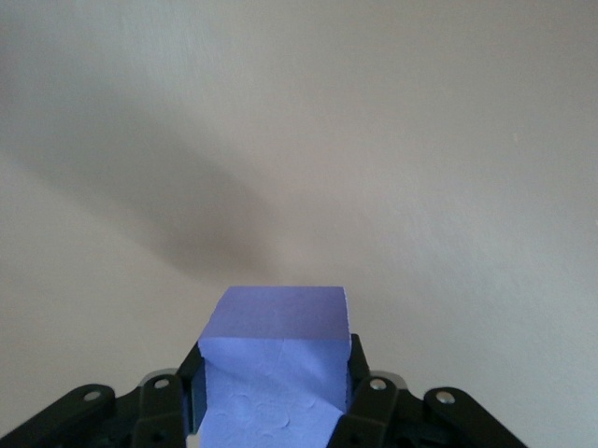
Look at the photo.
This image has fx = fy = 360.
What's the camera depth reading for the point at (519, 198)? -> 280 mm
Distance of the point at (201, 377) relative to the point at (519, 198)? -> 265 mm
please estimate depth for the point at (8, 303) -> 294 mm
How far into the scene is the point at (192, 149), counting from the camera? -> 267 mm
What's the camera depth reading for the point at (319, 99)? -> 260 mm
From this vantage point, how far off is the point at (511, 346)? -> 311 mm
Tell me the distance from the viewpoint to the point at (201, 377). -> 134 mm
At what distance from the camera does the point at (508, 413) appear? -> 327 mm
